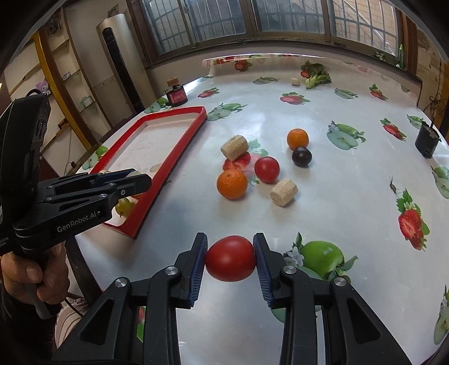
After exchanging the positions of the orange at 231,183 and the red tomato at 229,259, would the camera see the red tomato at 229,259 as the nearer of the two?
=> no
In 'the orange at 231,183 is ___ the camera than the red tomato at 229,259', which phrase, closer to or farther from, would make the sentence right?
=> farther from
